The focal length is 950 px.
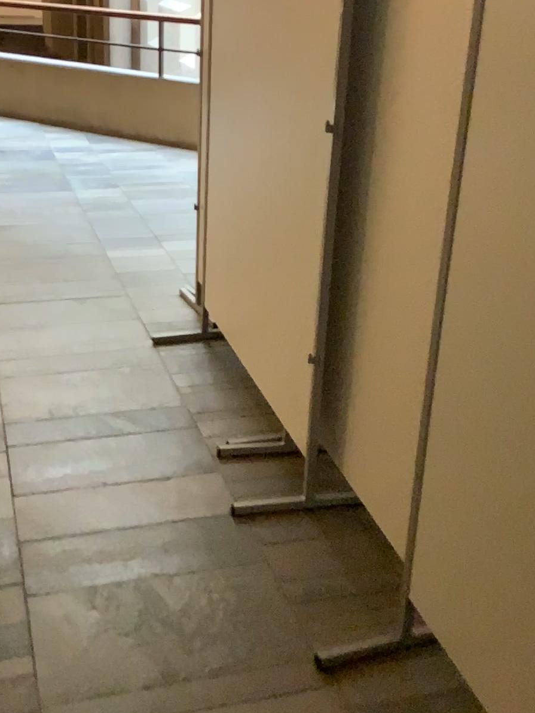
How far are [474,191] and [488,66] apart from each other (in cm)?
21

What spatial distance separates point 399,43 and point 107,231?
311 cm

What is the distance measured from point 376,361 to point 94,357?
4.95 ft

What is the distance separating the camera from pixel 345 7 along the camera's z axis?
2143mm

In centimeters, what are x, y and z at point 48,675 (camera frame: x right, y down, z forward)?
(-46, 67, 201)

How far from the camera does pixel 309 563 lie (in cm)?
243

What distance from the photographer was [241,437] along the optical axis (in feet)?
9.76

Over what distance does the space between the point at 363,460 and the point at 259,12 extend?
1348 millimetres

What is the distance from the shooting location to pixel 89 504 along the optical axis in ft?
8.56

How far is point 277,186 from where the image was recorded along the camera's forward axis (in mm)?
2625

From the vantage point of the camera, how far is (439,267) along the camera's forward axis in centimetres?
187

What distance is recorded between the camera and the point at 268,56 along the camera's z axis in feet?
8.63

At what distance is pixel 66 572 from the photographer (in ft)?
7.65

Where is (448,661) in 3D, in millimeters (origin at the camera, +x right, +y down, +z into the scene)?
(388, 658, 2092)

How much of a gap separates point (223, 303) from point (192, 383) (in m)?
0.30

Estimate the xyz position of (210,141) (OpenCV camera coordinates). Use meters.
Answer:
(-0.20, -0.75, 3.28)

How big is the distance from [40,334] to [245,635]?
185 centimetres

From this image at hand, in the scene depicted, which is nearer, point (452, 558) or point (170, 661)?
point (452, 558)

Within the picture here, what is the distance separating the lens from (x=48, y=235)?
15.8 ft
